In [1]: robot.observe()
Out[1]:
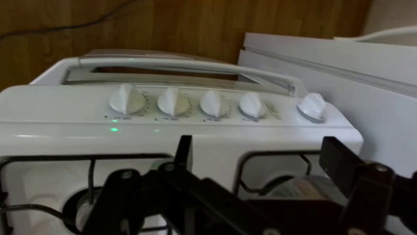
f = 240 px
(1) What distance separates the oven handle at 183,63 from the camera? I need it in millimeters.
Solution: 458 millimetres
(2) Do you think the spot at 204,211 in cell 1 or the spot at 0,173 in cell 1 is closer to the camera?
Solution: the spot at 204,211 in cell 1
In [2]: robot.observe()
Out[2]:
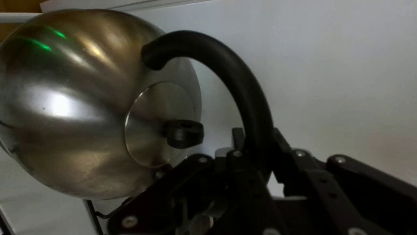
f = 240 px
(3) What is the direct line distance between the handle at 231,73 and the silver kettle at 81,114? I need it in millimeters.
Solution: 104 millimetres
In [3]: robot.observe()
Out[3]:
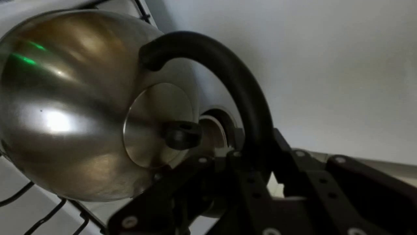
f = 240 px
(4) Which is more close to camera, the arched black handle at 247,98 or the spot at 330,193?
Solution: the spot at 330,193
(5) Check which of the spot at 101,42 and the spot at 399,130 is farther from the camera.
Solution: the spot at 399,130
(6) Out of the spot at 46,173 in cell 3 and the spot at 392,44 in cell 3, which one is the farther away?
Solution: the spot at 392,44 in cell 3
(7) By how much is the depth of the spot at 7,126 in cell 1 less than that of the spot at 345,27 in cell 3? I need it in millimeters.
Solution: 143 millimetres
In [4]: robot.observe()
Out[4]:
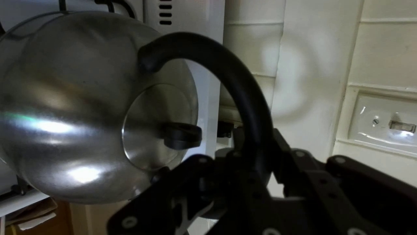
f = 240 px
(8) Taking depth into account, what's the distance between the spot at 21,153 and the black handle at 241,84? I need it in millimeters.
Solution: 137 millimetres
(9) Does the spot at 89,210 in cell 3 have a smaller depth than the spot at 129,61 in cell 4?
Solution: no
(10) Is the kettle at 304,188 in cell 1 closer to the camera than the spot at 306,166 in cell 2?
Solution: no
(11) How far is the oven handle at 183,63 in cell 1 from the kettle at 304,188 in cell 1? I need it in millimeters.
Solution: 306 millimetres
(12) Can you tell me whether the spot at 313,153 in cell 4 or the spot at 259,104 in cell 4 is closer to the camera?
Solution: the spot at 259,104 in cell 4
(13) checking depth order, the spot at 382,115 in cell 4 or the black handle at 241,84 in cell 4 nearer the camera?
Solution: the black handle at 241,84 in cell 4
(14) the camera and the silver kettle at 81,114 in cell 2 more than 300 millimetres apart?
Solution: no
